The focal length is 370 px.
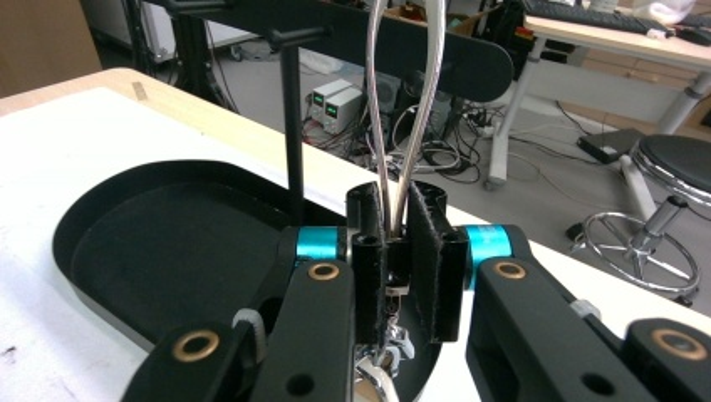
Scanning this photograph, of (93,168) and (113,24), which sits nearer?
(93,168)

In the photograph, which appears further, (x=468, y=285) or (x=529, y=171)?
(x=529, y=171)

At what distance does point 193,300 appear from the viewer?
10.17 inches

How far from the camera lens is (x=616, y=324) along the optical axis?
0.995 feet

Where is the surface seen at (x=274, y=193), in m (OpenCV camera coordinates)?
(-0.072, -0.006, 0.325)

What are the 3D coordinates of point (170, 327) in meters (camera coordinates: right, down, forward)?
(-0.123, 0.085, 0.241)

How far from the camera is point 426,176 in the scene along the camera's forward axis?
156.6cm

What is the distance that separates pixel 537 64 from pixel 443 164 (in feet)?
1.79

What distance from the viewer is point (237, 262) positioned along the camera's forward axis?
11.30 inches

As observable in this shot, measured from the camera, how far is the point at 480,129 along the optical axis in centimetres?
182.0

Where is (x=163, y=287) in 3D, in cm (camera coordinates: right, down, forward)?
(-13.9, 6.3, 26.3)

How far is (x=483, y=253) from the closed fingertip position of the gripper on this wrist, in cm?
3.7

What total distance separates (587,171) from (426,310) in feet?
6.55

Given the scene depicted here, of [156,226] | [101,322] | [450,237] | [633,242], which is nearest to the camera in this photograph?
[450,237]

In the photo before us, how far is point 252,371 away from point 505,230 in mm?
62

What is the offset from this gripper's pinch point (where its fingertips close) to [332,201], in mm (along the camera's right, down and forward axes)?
(-31, -5, 258)

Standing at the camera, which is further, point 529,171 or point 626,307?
point 529,171

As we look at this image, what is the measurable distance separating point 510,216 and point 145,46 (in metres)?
1.37

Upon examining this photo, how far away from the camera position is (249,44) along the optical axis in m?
2.29

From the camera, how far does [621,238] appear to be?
1293mm

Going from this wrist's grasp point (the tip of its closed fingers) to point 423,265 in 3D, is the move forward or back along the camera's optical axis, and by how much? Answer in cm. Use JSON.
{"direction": "back", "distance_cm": 2.4}

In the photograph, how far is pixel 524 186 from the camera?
1588mm

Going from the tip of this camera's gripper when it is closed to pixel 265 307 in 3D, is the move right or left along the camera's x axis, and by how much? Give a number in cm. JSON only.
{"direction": "left", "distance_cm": 2.6}

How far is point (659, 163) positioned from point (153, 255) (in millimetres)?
1184

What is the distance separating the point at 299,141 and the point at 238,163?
0.547 feet

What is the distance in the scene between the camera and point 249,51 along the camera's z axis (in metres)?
2.30

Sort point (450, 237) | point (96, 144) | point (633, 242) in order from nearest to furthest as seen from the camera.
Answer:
point (450, 237), point (96, 144), point (633, 242)
